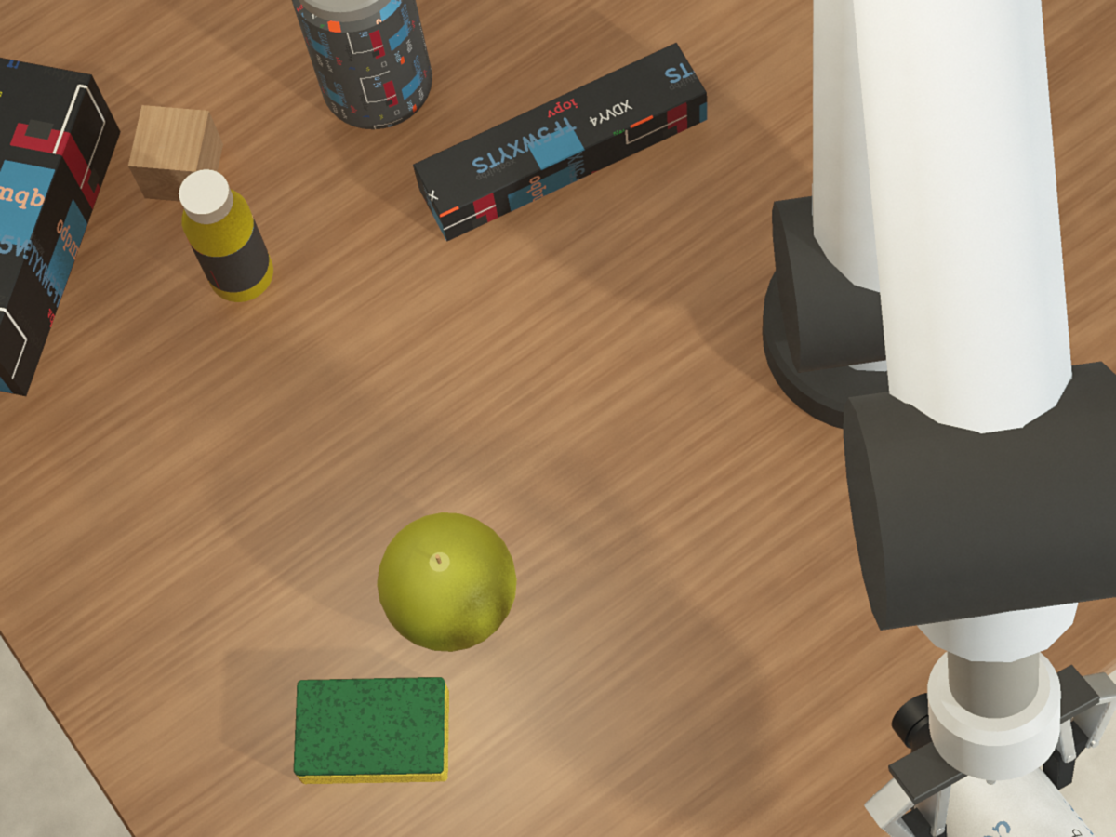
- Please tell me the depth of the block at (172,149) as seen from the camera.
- 1.43 m
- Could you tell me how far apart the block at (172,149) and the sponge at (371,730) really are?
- 0.40 m
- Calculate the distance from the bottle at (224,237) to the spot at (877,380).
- 0.41 m
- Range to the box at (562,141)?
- 1.42 m
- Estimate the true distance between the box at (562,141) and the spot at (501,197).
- 0.05 m
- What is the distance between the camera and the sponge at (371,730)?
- 1.30 m
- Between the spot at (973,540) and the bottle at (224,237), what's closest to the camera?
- the spot at (973,540)
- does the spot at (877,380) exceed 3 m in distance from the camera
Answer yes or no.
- no
